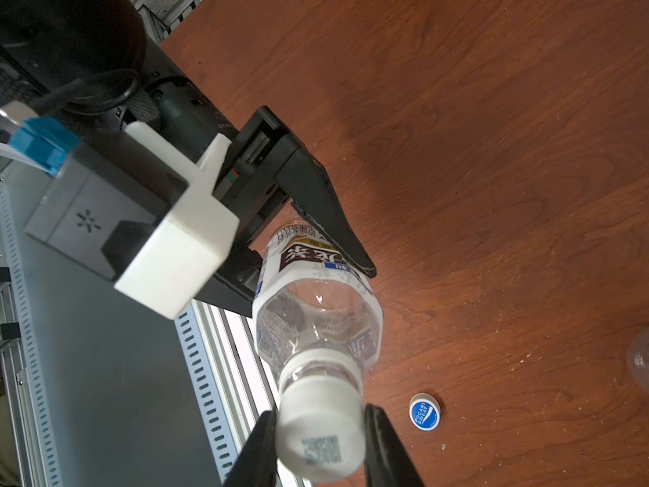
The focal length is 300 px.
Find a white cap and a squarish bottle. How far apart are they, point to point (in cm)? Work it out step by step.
White cap: at (322, 415), depth ~ 9.2 cm
Squarish bottle: at (298, 284), depth ~ 14.3 cm
Offset in the image plane ~ 3.5 cm
Depth offset = 14.3 - 9.2 = 5.1 cm
Distance = sqrt(offset in the image plane**2 + depth offset**2) = sqrt(3.5**2 + 5.1**2) = 6.2 cm
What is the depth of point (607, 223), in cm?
29.5
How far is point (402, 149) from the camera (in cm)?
37.1
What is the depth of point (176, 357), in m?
0.460
